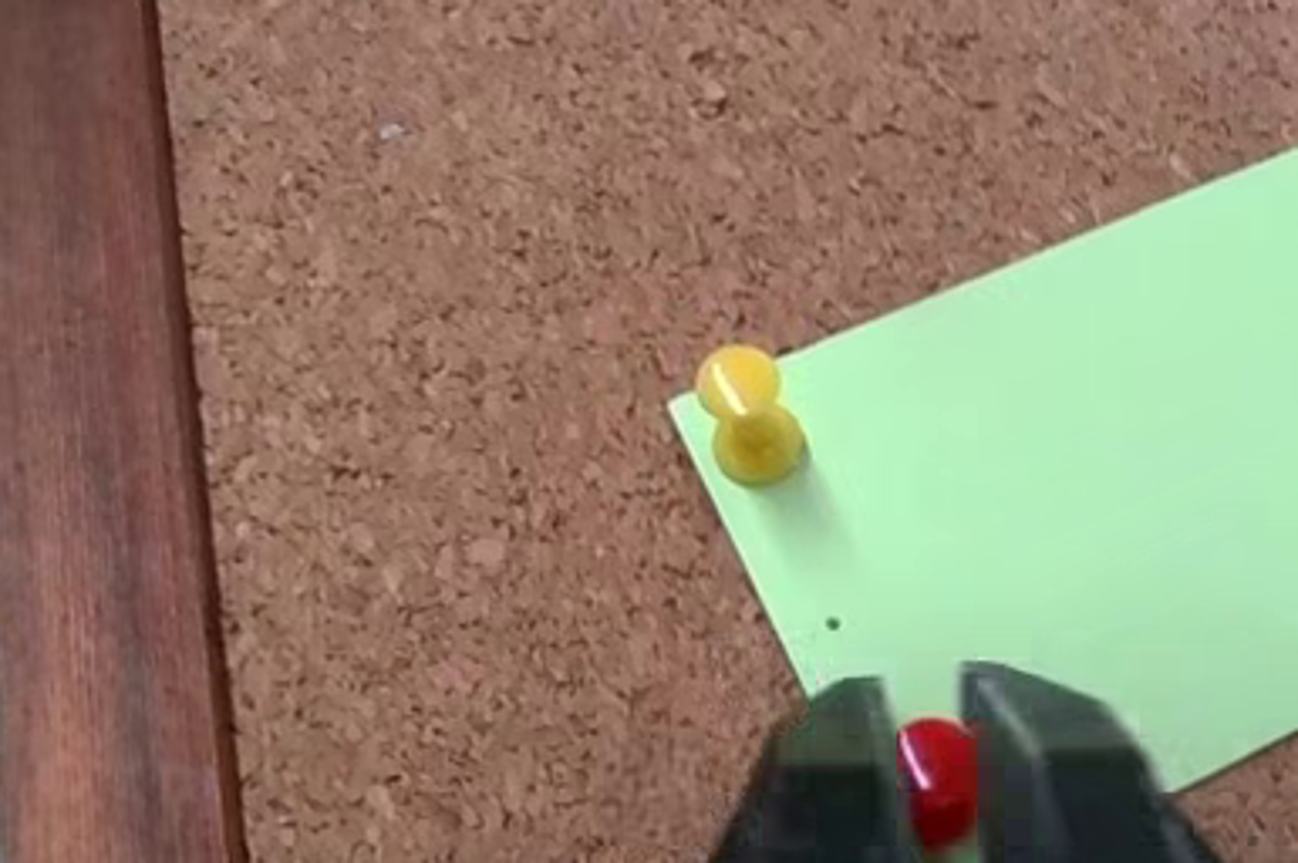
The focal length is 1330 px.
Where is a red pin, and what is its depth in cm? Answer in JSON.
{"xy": [932, 770], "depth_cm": 9.7}
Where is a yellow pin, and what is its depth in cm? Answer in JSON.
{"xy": [740, 402], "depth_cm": 10.6}
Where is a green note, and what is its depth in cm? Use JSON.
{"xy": [1174, 480], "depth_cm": 11.9}
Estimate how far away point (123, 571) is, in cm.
11.3
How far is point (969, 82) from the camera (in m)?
0.137
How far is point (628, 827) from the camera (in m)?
0.107
